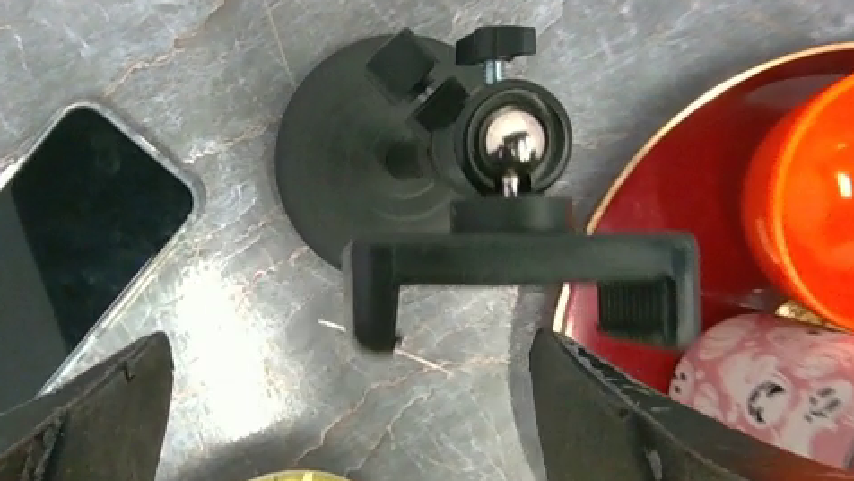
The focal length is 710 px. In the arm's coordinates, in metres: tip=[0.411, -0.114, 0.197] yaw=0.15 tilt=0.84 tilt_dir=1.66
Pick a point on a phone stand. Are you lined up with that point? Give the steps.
Phone stand: pixel (431, 212)
Where the gripper would land if lowered vertically: (352, 347)
Offset right in the image ≈ 0.045 m
Offset up in the image ≈ 0.032 m
Image right, in the arm's axes = (cos(yaw), sin(yaw)) = (cos(0.15), sin(0.15)) = (0.989, 0.149)
Image up, in the arm's axes = (-sin(yaw), cos(yaw)) = (-0.149, 0.989)
Move = offset right * image right + offset up * image up = 0.045 * (0.989, 0.149) + 0.032 * (-0.149, 0.989) = (0.040, 0.038) m
Goal = tip + move = (0.411, -0.114) + (0.040, 0.038) = (0.451, -0.076) m
Length of the move = sqrt(0.040^2 + 0.038^2) = 0.055 m
Lined up (within 0.02 m)? 0.055 >= 0.02, so no
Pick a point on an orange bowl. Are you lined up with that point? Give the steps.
Orange bowl: pixel (835, 183)
Where the gripper would land if lowered vertically: (352, 347)
Offset right in the image ≈ 0.223 m
Offset up in the image ≈ 0.044 m
Image right, in the arm's axes = (cos(yaw), sin(yaw)) = (cos(0.15), sin(0.15)) = (0.989, 0.149)
Image up, in the arm's axes = (-sin(yaw), cos(yaw)) = (-0.149, 0.989)
Move = offset right * image right + offset up * image up = 0.223 * (0.989, 0.149) + 0.044 * (-0.149, 0.989) = (0.214, 0.077) m
Goal = tip + move = (0.411, -0.114) + (0.214, 0.077) = (0.625, -0.037) m
Length of the move = sqrt(0.214^2 + 0.077^2) = 0.227 m
Lined up (within 0.02 m)? 0.227 >= 0.02, so no
